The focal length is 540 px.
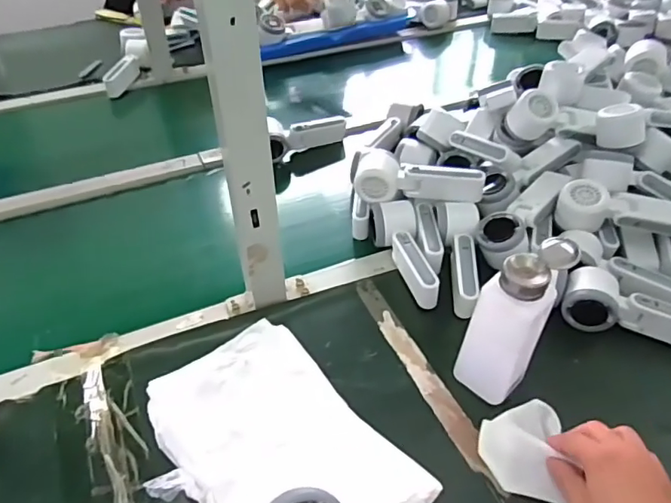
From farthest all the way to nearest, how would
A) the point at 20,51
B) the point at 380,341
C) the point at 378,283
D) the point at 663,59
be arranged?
the point at 20,51 > the point at 663,59 > the point at 378,283 > the point at 380,341

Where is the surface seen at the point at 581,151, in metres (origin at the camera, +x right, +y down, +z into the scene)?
(0.345, -0.140, 0.749)

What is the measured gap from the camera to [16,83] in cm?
126.0

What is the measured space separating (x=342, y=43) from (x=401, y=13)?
163 mm

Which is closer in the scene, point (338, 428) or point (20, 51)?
point (338, 428)

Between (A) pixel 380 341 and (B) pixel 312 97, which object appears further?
(B) pixel 312 97

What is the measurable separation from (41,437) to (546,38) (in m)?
1.263

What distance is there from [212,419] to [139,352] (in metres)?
0.145

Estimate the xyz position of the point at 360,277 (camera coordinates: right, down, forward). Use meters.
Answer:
(0.031, 0.033, 0.672)

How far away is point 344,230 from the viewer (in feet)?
2.429

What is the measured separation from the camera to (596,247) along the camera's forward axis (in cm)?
66.0

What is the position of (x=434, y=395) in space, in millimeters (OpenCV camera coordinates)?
(102, 149, 553)

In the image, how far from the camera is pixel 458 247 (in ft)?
2.150

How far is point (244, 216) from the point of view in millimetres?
536

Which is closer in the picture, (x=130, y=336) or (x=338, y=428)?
(x=338, y=428)

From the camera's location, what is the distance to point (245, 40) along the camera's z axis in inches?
16.70

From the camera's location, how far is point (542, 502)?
46.8 cm

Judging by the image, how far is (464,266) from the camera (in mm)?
633

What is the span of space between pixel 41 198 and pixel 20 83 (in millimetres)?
635

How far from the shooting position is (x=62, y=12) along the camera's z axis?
2147 millimetres

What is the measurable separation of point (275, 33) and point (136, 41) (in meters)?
0.288

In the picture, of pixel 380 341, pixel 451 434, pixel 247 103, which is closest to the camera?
pixel 247 103

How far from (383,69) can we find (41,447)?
3.608 feet
